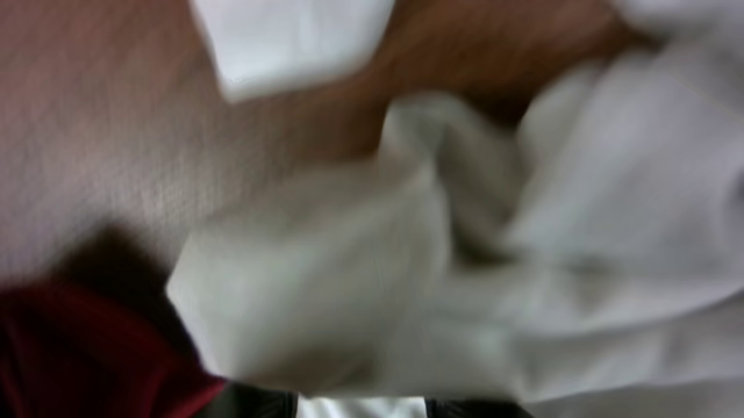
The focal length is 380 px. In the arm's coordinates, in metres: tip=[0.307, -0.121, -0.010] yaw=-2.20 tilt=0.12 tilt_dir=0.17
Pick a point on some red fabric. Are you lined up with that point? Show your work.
Red fabric: at (91, 366)
Where the gripper would land: (367, 346)
Gap right in the picture ≈ -0.076 m
Gap up in the picture ≈ -0.012 m
Picture right, in the arm's axes = (cos(yaw), sin(yaw)) = (cos(-2.20), sin(-2.20)) = (-0.589, -0.808)
Picture up, in the arm's axes = (-sin(yaw), cos(yaw)) = (0.808, -0.589)
Move = gap right * picture right + gap up * picture up = -0.076 * (-0.589, -0.808) + (-0.012) * (0.808, -0.589) = (0.035, 0.068) m
New position = tip + move = (0.307, -0.121) + (0.035, 0.068) = (0.342, -0.053) m
Length of the move = sqrt(0.035^2 + 0.068^2) = 0.076 m
Lined up (within 0.02 m)? 0.076 >= 0.02, so no
